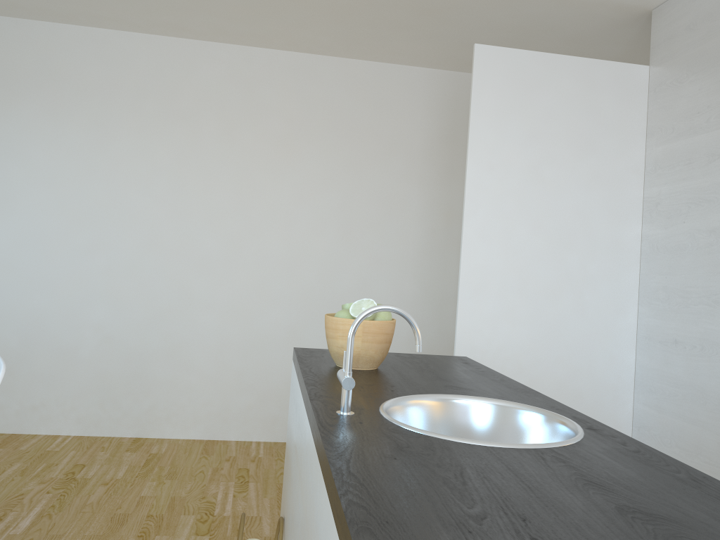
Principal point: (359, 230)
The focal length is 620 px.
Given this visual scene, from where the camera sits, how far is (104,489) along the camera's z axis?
3186mm

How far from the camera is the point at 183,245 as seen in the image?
4.21m

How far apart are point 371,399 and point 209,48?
11.5ft

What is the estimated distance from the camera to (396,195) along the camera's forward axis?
14.6 ft

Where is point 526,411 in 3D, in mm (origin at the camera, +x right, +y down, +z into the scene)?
(369, 402, 1381)

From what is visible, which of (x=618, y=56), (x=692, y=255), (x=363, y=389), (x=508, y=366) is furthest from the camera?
(x=618, y=56)

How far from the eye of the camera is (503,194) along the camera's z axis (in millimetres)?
3133

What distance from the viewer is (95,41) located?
418 centimetres

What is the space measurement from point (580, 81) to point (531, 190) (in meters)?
0.63

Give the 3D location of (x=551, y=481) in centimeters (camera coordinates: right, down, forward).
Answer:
(27, 36, 89)

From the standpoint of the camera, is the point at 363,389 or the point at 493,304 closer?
the point at 363,389

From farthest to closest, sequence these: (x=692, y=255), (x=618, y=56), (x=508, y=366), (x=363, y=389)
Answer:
(x=618, y=56), (x=508, y=366), (x=692, y=255), (x=363, y=389)

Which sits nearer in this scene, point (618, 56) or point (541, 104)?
point (541, 104)

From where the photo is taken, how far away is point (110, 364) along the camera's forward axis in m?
4.10

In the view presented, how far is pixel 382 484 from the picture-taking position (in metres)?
0.83

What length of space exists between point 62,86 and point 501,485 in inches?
163

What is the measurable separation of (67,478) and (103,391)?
839 millimetres

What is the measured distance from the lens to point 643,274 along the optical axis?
10.5 feet

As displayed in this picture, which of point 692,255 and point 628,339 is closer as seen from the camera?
point 692,255

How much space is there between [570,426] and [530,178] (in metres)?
2.06

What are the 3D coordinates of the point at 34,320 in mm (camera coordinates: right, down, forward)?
(-2114, 587, 4045)

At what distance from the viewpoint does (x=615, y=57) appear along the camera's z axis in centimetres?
403

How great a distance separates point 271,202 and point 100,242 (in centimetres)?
116
